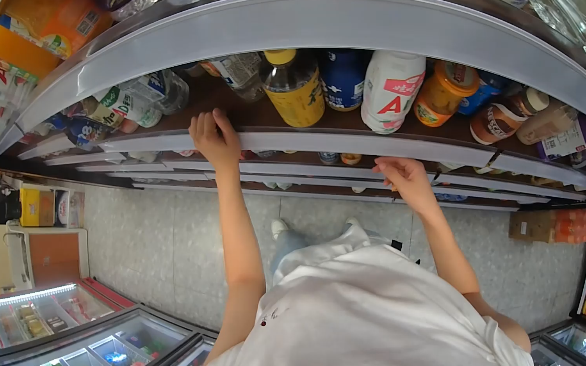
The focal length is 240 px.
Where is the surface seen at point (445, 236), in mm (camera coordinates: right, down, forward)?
(245, 85, 324)

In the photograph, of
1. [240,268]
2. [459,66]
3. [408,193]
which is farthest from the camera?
[240,268]

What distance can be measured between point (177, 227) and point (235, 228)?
1.540m

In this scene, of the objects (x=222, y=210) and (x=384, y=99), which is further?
(x=222, y=210)

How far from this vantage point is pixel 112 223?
1.970 metres

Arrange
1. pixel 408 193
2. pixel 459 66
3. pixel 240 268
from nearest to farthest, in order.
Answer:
pixel 459 66, pixel 408 193, pixel 240 268

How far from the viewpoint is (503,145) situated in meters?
0.291

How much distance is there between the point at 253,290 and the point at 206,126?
27.0 centimetres

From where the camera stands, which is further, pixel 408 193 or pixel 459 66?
pixel 408 193

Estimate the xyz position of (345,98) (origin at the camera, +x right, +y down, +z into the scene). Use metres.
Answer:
(0.069, -0.113, 0.302)

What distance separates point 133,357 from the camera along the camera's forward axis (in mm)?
1182

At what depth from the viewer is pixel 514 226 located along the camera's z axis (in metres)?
1.081

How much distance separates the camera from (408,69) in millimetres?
186

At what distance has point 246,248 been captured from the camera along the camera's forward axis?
0.401 meters

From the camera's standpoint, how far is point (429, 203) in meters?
0.330

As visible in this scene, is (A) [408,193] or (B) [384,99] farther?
(A) [408,193]

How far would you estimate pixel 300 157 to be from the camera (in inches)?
26.47

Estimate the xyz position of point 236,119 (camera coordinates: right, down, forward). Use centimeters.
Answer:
(-10.3, -11.3, 41.4)

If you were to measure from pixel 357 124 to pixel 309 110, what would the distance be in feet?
0.293

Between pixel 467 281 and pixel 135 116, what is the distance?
676 millimetres

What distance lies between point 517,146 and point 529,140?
1.26 inches

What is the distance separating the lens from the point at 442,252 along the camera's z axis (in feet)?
1.098

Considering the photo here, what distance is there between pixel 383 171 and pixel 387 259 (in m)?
0.143
